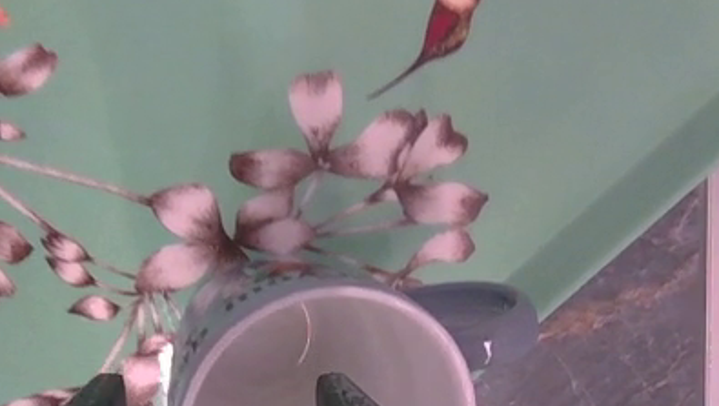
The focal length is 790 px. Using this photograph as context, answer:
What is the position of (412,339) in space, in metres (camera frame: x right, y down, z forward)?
(0.011, 0.031, 0.179)

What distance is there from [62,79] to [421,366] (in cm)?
13.4

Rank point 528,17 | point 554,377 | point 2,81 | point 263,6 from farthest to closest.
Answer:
point 554,377 > point 528,17 > point 263,6 > point 2,81

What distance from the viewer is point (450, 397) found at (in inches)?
7.11

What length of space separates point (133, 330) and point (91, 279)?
0.070 ft

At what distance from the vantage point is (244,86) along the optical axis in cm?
24.4

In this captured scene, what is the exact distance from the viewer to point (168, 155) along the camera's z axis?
0.784ft

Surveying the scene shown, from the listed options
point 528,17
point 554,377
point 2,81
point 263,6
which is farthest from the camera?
point 554,377

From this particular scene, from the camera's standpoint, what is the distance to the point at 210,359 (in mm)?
160

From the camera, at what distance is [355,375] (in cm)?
20.3

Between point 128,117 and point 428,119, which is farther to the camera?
point 428,119

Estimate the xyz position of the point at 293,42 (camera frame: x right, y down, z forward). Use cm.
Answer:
(-2.1, -4.8, 24.7)

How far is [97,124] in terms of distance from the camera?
0.23 metres

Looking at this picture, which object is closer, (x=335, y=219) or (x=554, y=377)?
(x=335, y=219)

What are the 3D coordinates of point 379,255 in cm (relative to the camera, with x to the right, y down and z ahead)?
(0.6, 1.8, 26.3)

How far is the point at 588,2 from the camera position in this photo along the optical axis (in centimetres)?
27.2

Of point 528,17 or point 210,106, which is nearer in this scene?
point 210,106

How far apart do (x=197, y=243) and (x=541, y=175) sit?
0.381 ft

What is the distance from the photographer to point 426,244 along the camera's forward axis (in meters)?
0.27

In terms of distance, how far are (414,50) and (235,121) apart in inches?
2.36

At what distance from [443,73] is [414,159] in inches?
1.10

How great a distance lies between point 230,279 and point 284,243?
0.069 ft

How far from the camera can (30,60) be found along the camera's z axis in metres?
0.22
